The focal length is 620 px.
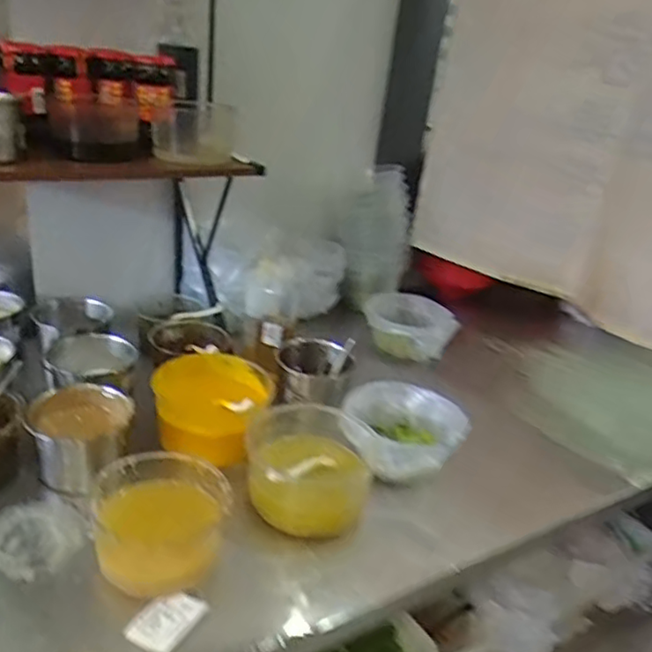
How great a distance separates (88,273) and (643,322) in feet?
3.455

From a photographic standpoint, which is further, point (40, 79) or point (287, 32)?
point (287, 32)

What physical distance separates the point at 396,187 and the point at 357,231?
0.439ft

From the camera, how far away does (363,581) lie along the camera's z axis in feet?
2.412

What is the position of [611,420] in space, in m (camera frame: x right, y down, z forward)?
(0.580, 0.195, 1.290)

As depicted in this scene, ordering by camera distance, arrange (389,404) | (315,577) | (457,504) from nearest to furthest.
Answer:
1. (315,577)
2. (457,504)
3. (389,404)

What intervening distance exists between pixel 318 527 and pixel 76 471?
32.6 centimetres

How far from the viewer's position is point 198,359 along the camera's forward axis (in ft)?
3.140

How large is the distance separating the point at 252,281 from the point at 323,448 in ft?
1.250

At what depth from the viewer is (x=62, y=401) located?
0.824 meters

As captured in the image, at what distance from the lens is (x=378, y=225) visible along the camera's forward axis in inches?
57.28

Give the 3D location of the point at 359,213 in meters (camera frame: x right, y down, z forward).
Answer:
(0.074, -0.255, 1.442)

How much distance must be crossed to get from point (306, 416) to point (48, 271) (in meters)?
0.639

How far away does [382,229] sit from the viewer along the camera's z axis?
4.758 ft

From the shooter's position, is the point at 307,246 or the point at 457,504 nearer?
the point at 457,504

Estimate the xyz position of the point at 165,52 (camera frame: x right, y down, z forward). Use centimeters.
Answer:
(-25.6, -43.3, 99.8)

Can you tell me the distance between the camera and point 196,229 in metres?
1.198

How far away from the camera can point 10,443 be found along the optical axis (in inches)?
30.43

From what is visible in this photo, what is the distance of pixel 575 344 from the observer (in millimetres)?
1417

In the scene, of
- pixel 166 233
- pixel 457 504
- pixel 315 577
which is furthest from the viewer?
pixel 166 233

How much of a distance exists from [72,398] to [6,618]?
1.002 ft

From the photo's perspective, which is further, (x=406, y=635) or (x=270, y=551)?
(x=406, y=635)

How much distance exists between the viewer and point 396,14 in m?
1.299
